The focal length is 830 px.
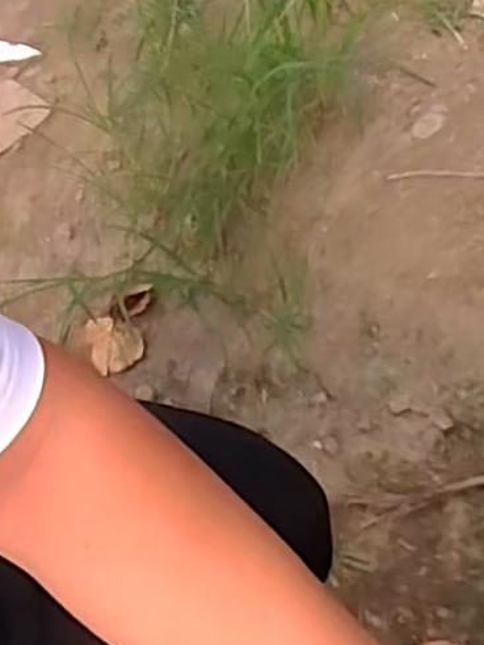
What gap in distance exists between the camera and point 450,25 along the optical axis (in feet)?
3.607

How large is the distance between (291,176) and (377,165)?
0.114m

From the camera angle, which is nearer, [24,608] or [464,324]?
[24,608]

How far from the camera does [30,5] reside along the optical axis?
47.22 inches

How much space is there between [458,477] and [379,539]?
10.5 cm

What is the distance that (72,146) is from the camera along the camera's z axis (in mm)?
1017

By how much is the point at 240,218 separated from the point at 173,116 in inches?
6.68

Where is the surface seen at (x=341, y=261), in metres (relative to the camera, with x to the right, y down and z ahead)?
(0.117, -0.074, 0.982)

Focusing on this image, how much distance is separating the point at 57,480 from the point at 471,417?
0.638 m

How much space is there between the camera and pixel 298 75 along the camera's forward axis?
942 mm

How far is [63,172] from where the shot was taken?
1.017 m

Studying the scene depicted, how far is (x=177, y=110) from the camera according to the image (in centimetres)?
101.9

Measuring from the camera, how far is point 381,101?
3.479 feet

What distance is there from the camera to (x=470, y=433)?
2.939ft

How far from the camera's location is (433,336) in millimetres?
929

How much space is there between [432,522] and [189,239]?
1.355ft

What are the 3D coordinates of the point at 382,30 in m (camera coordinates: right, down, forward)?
(0.191, -0.399, 1.110)

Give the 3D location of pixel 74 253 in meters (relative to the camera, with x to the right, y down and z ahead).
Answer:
(-0.204, -0.085, 0.990)

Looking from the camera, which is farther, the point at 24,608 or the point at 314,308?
the point at 314,308

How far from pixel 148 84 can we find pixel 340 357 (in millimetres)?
419
